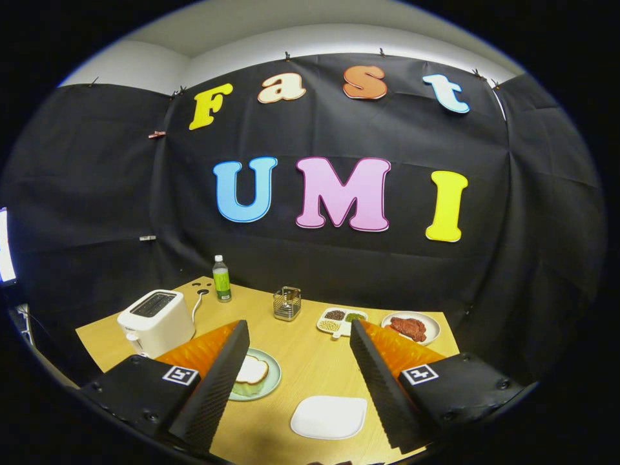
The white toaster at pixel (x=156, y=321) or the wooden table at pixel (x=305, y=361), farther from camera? The wooden table
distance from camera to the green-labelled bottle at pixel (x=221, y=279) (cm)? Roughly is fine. Approximately 73 cm
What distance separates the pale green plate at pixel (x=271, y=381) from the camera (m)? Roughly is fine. Approximately 0.35 m
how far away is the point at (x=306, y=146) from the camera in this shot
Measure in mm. Approximately 751 mm
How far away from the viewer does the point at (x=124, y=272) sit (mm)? Approximately 813 mm
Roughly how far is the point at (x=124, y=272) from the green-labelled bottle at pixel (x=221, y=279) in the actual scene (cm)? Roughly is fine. Approximately 70 cm
